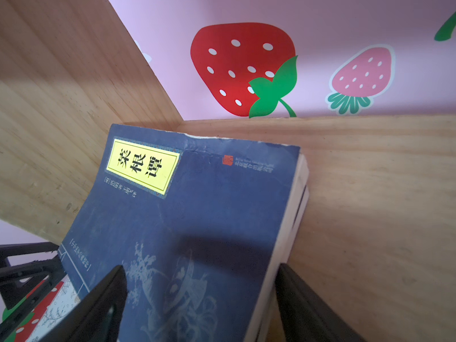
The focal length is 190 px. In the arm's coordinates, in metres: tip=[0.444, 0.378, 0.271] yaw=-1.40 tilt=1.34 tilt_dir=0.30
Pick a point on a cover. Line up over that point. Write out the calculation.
Cover: pixel (179, 215)
Going straight down, the gripper lands at: (200, 278)
Offset right in the picture: about -0.011 m
Offset up in the picture: about 0.034 m
Picture right, in the arm's axes = (cos(yaw), sin(yaw)) = (cos(-1.40), sin(-1.40)) = (0.170, -0.985)
Picture up, in the arm's axes = (-sin(yaw), cos(yaw)) = (0.985, 0.170)
Move = offset right * picture right + offset up * picture up = -0.011 * (0.170, -0.985) + 0.034 * (0.985, 0.170) = (0.032, 0.017) m
New position = tip + move = (0.444, 0.378) + (0.032, 0.017) = (0.476, 0.395) m
Length of the move = sqrt(0.032^2 + 0.017^2) = 0.036 m
Lined up to begin with (within 0.02 m)? 0.036 >= 0.02, so no
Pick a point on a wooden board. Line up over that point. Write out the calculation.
Wooden board: pixel (385, 251)
Going straight down, the gripper lands at: (200, 278)
Offset right in the picture: about 0.088 m
Offset up in the picture: about 0.008 m
Picture right, in the arm's axes = (cos(yaw), sin(yaw)) = (cos(-1.40), sin(-1.40)) = (0.170, -0.985)
Picture up, in the arm's axes = (-sin(yaw), cos(yaw)) = (0.985, 0.170)
Move = offset right * picture right + offset up * picture up = 0.088 * (0.170, -0.985) + 0.008 * (0.985, 0.170) = (0.023, -0.085) m
New position = tip + move = (0.444, 0.378) + (0.023, -0.085) = (0.467, 0.293) m
Length of the move = sqrt(0.023^2 + (-0.085)^2) = 0.088 m
Lined up to begin with (within 0.02 m)? 0.088 >= 0.02, so no
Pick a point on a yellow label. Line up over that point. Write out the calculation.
Yellow label: pixel (145, 164)
Going straight down, the gripper lands at: (200, 278)
Offset right in the picture: about -0.043 m
Offset up in the picture: about 0.087 m
Picture right, in the arm's axes = (cos(yaw), sin(yaw)) = (cos(-1.40), sin(-1.40)) = (0.170, -0.985)
Picture up, in the arm's axes = (-sin(yaw), cos(yaw)) = (0.985, 0.170)
Move = offset right * picture right + offset up * picture up = -0.043 * (0.170, -0.985) + 0.087 * (0.985, 0.170) = (0.078, 0.057) m
New position = tip + move = (0.444, 0.378) + (0.078, 0.057) = (0.522, 0.435) m
Length of the move = sqrt(0.078^2 + 0.057^2) = 0.097 m
Lined up to begin with (within 0.02 m)? 0.097 >= 0.02, so no
